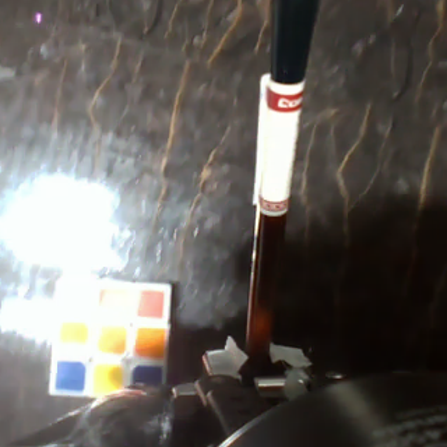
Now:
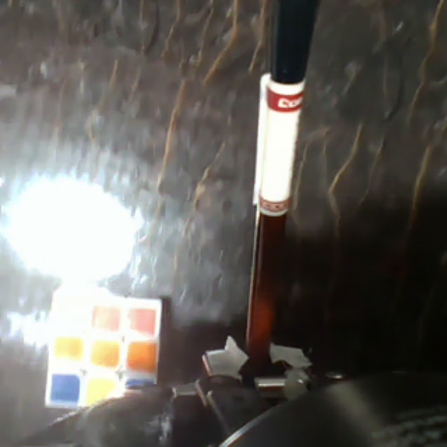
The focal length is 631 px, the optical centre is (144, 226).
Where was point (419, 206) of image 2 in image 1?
[429, 187]
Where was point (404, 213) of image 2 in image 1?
[414, 195]
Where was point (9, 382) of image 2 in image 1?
[9, 374]
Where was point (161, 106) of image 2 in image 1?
[165, 88]
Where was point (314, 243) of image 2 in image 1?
[323, 227]
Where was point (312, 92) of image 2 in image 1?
[319, 73]
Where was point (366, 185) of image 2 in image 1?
[375, 167]
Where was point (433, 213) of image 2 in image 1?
[443, 195]
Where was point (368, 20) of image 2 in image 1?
out of view
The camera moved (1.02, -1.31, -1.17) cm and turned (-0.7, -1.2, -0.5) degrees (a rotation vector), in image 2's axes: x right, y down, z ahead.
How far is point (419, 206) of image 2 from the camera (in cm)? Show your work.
Same point in image 1: (429, 187)
Lens distortion: small
Without the rotation = (429, 187) rotated by (0.7, 1.2, 0.5) degrees = (446, 181)
Shift in x = 446 - 419 = 27 px
Pixels from centre = 446 - 144 = 302 px
Depth = (focal length · move right - pixels from centre · move ahead) / shift = (631 · 1.02 - 302 · (-1.17)) / 27 = (643.62 - (-353.34)) / 27 = 996.96 / 27 = 36.9 cm
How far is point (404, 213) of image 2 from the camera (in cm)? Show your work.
Same point in image 1: (414, 195)
Lens distortion: small
Without the rotation = (414, 195) rotated by (0.7, 1.2, 0.5) degrees = (430, 189)
Shift in x = 430 - 404 = 26 px
Pixels from centre = 430 - 144 = 286 px
Depth = (focal length · move right - pixels from centre · move ahead) / shift = (631 · 1.02 - 286 · (-1.17)) / 26 = (643.62 - (-334.62)) / 26 = 978.24 / 26 = 37.6 cm
